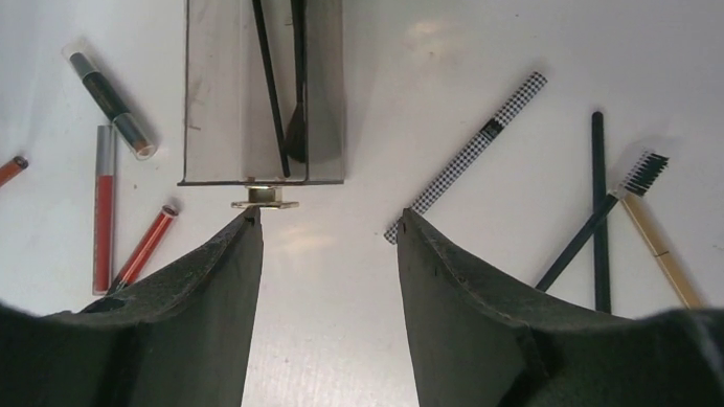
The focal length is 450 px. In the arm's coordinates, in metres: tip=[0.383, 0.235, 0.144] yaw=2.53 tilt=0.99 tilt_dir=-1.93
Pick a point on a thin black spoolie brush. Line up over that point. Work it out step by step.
Thin black spoolie brush: at (652, 163)
Spot straight below the gripper: (410, 202)
Gap right in the picture ≈ 0.124 m
Gap up in the picture ≈ 0.021 m
Picture right, in the arm's axes = (cos(yaw), sin(yaw)) = (cos(2.53), sin(2.53)) = (-0.819, 0.574)
Picture up, in the arm's axes = (-sin(yaw), cos(yaw)) = (-0.574, -0.819)
Move = gap right * picture right + gap up * picture up = 0.124 * (-0.819, 0.574) + 0.021 * (-0.574, -0.819) = (-0.114, 0.054) m
Goal = tip + move = (0.383, 0.235) + (-0.114, 0.054) = (0.269, 0.289) m
Distance to move = sqrt((-0.114)^2 + 0.054^2) = 0.126 m
Lined up before the move (within 0.02 m)? 0.126 >= 0.02, so no
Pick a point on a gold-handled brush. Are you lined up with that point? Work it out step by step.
Gold-handled brush: at (634, 205)
Spot straight below the gripper: (410, 202)
Gap right in the picture ≈ 0.118 m
Gap up in the picture ≈ 0.000 m
Picture right, in the arm's axes = (cos(yaw), sin(yaw)) = (cos(2.53), sin(2.53)) = (-0.819, 0.574)
Picture up, in the arm's axes = (-sin(yaw), cos(yaw)) = (-0.574, -0.819)
Move = gap right * picture right + gap up * picture up = 0.118 * (-0.819, 0.574) + 0.000 * (-0.574, -0.819) = (-0.097, 0.068) m
Goal = tip + move = (0.383, 0.235) + (-0.097, 0.068) = (0.286, 0.303) m
Distance to move = sqrt((-0.097)^2 + 0.068^2) = 0.118 m
Lined up (within 0.02 m)? 0.118 >= 0.02, so no
